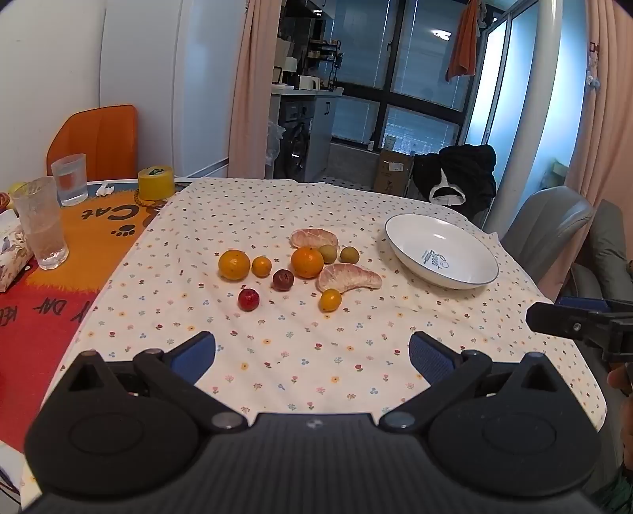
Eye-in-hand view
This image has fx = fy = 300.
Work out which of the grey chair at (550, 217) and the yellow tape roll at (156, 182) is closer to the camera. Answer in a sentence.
Of the grey chair at (550, 217) and the yellow tape roll at (156, 182), the one in front from the camera's view is the yellow tape roll.

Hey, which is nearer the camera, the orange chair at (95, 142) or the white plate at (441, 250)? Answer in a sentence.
Depth-wise, of the orange chair at (95, 142) and the white plate at (441, 250), the nearer is the white plate.

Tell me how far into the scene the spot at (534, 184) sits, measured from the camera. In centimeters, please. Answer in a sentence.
From the viewpoint of this photo, the spot at (534, 184) is 112.5 centimeters away.

